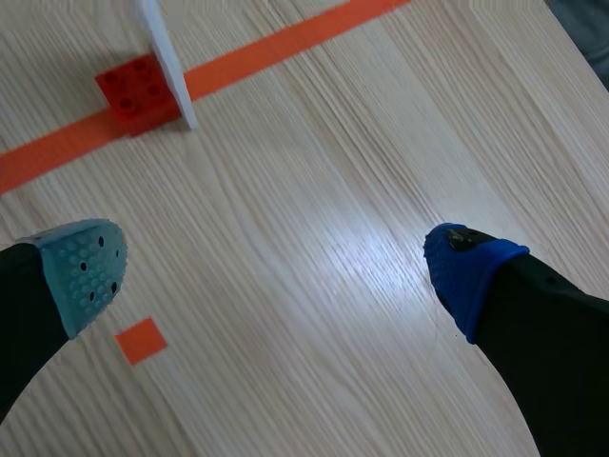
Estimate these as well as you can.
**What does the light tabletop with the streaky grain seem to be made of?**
Wood or wood-look laminate

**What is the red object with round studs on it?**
A toy building block

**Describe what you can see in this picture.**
Two black gripper fingers with teal and blue rubbery tips are over a light wood-grain surface with a red studded block, a thin white upright piece, a long orange stripe and a small orange patch.

**What's the z-distance of point [140, 382] from the camera?**
Estimated at 19.5 centimeters.

